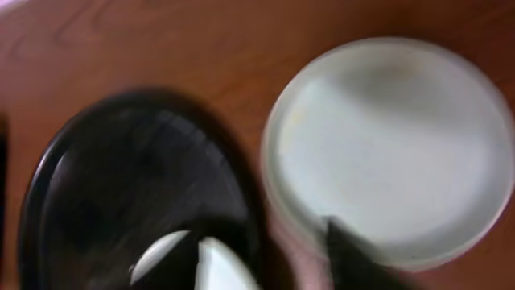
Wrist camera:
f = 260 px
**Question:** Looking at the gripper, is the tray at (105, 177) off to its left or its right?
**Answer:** Left

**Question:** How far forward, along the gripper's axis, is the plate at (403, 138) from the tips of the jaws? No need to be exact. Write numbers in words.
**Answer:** Five inches

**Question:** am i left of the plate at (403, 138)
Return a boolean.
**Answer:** True

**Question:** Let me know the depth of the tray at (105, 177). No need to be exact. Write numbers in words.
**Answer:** Thirteen inches

